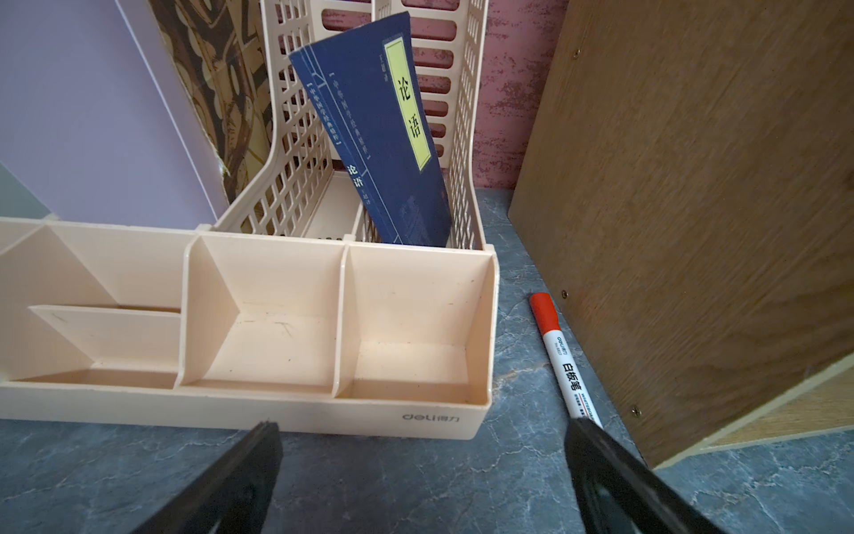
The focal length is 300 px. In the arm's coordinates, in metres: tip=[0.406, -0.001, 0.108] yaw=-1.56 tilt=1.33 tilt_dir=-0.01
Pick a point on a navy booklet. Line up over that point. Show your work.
Navy booklet: pixel (357, 67)
Spot straight below the gripper: (409, 517)
Offset right in the image ≈ -0.046 m
Offset up in the image ≈ 0.182 m
Image right, in the arm's axes = (cos(yaw), sin(yaw)) = (cos(-1.56), sin(-1.56)) = (0.011, -1.000)
Image up, in the arm's axes = (-sin(yaw), cos(yaw)) = (1.000, 0.011)
Move = offset right × image right + offset up × image up = -0.046 × (0.011, -1.000) + 0.182 × (1.000, 0.011) = (0.181, 0.048) m
New position = tip + move = (0.406, -0.001) + (0.181, 0.048) = (0.587, 0.047) m
Length of the move = √(0.181² + 0.048²) = 0.187 m
Lined up to begin with (within 0.02 m)? 0.187 ≥ 0.02, so no
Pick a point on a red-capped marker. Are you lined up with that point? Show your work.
Red-capped marker: pixel (576, 397)
Spot straight below the gripper: (409, 517)
Offset right in the image ≈ 0.109 m
Offset up in the image ≈ 0.058 m
Image right, in the arm's axes = (cos(yaw), sin(yaw)) = (cos(-1.56), sin(-1.56)) = (0.011, -1.000)
Image up, in the arm's axes = (-sin(yaw), cos(yaw)) = (1.000, 0.011)
Move = offset right × image right + offset up × image up = 0.109 × (0.011, -1.000) + 0.058 × (1.000, 0.011) = (0.059, -0.108) m
New position = tip + move = (0.406, -0.001) + (0.059, -0.108) = (0.465, -0.109) m
Length of the move = √(0.059² + (-0.108)²) = 0.123 m
Lined up (within 0.02 m)? 0.123 ≥ 0.02, so no
